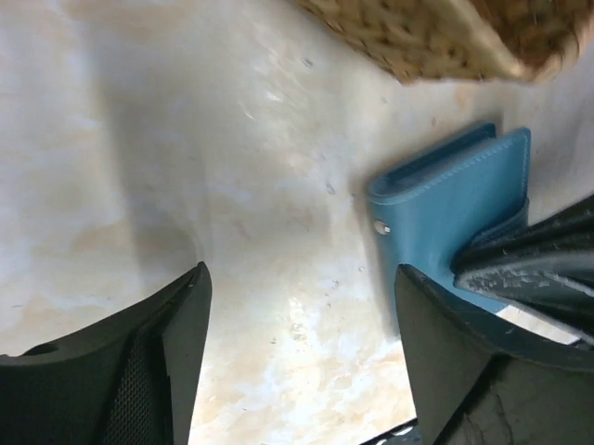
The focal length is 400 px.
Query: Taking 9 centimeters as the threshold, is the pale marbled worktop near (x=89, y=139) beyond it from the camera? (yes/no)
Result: Yes.
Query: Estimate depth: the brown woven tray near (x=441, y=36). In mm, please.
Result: It's about 96 millimeters away.
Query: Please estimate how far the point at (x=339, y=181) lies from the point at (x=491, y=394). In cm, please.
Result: Roughly 10.6 centimeters.
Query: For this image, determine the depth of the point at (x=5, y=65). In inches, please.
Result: I'd say 4.2 inches.
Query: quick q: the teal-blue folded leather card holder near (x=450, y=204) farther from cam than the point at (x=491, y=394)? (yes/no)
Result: Yes.
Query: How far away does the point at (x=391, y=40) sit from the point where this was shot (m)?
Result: Depth: 0.110 meters.
